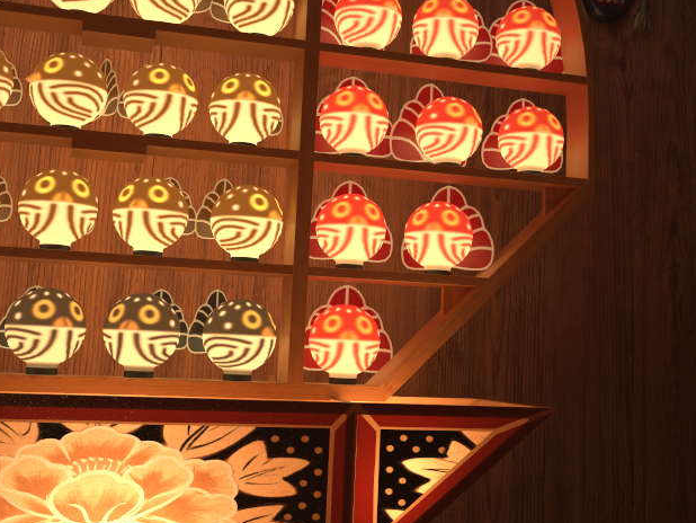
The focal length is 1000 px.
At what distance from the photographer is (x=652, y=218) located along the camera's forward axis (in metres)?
2.80

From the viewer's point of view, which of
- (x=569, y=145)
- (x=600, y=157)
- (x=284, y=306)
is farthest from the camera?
(x=600, y=157)

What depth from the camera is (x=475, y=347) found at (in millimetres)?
2631

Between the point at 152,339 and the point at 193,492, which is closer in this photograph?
the point at 193,492

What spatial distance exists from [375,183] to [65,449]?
3.95ft

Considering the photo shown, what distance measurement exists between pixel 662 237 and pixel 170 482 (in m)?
1.69

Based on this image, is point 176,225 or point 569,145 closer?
point 176,225

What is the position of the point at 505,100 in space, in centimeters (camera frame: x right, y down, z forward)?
(43, -44, 271)

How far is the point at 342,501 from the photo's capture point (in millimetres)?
1744

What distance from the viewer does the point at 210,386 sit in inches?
71.9

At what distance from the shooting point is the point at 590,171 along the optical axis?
2059 millimetres

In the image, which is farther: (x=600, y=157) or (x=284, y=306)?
(x=600, y=157)

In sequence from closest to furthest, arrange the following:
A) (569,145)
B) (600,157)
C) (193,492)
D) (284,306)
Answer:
1. (193,492)
2. (284,306)
3. (569,145)
4. (600,157)

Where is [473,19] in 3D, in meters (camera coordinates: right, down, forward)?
(0.26, -0.50, 2.02)

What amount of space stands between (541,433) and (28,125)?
156 cm

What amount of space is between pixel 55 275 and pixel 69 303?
2.04 ft

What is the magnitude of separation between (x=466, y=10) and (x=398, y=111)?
64cm

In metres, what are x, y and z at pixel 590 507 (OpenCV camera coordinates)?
(0.65, 0.65, 2.68)

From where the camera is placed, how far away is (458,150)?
200cm

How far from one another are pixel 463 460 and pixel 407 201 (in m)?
0.96

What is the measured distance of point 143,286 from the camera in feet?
7.96

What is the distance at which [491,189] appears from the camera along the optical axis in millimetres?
2680

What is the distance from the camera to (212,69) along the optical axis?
8.24 feet
